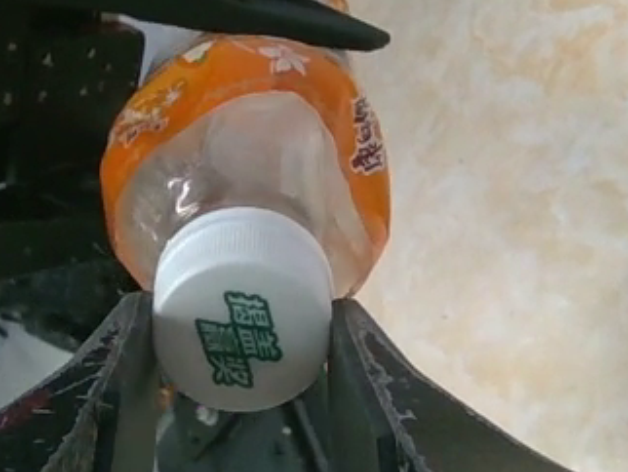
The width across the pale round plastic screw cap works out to 28 mm.
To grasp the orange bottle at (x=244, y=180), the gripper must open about 60 mm.
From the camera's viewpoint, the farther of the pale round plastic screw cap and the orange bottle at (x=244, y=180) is the orange bottle.
